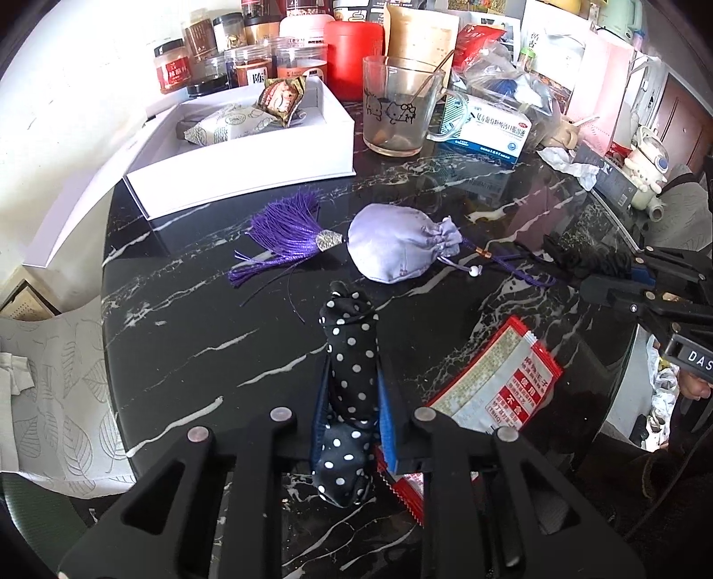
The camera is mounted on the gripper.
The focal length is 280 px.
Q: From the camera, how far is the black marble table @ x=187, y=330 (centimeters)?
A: 16.2 cm
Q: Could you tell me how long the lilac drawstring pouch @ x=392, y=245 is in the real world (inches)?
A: 3.1 in
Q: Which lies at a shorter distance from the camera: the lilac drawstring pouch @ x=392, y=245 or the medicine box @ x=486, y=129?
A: the lilac drawstring pouch
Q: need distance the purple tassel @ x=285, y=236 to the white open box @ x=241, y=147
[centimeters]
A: 9.3 cm
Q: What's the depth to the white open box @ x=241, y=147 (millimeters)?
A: 200 mm
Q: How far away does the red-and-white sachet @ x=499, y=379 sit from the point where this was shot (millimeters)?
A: 142 mm
